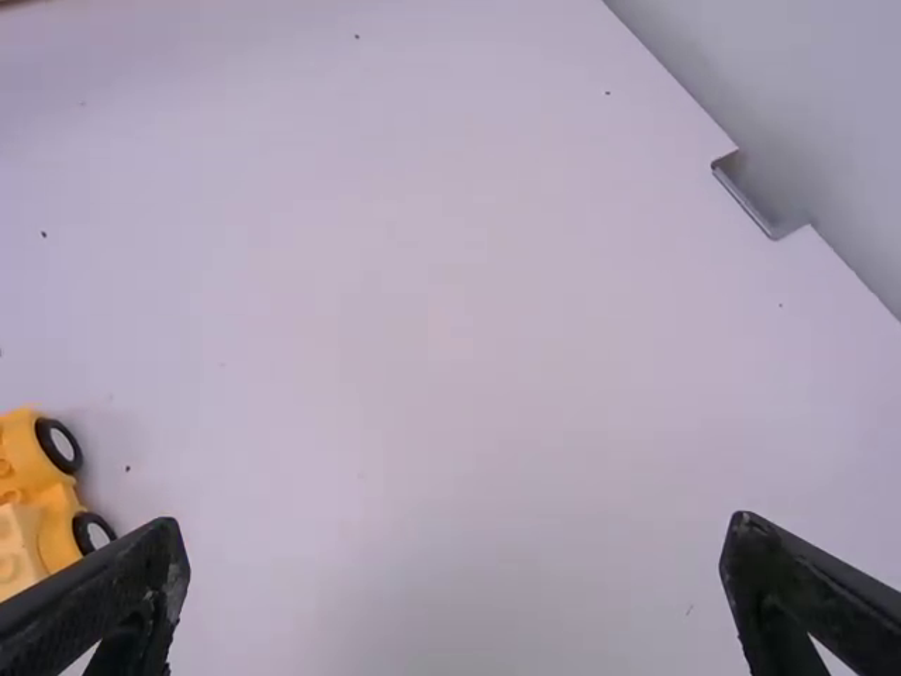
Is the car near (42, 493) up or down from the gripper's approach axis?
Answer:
You'd move down.
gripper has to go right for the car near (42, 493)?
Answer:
No
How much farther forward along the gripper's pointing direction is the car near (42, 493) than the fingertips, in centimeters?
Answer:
Around 10.8 centimeters to go.
